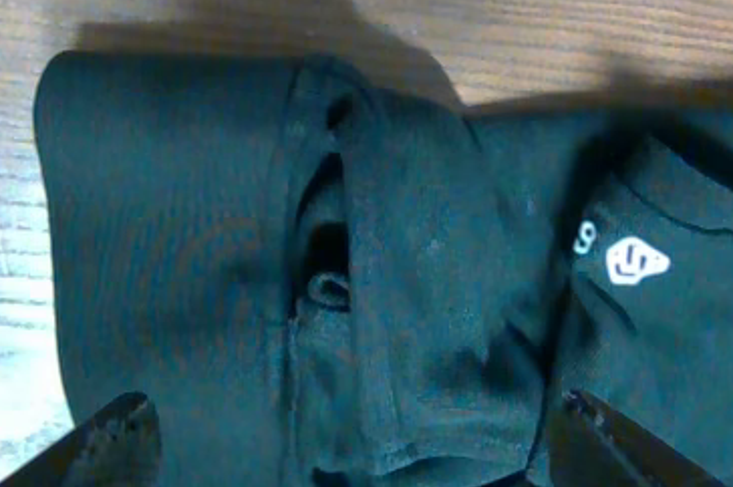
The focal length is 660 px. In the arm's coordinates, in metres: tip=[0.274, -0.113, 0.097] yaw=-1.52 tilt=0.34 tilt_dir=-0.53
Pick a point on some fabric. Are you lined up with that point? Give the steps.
Fabric: at (359, 264)
Going straight down, the gripper lands at: (293, 263)
Error right in the image: about 0.016 m
Error up in the image: about 0.002 m
Image right, in the arm's axes = (cos(yaw), sin(yaw)) = (cos(-1.52), sin(-1.52)) = (0.051, -0.999)
Image up, in the arm's axes = (-sin(yaw), cos(yaw)) = (0.999, 0.051)
Move = error right * image right + error up * image up = 0.016 * (0.051, -0.999) + 0.002 * (0.999, 0.051) = (0.003, -0.016) m
Goal = tip + move = (0.274, -0.113) + (0.003, -0.016) = (0.277, -0.129) m
Length of the move = sqrt(0.003^2 + (-0.016)^2) = 0.016 m
Lined up (within 0.02 m)? 0.016 < 0.02, so yes
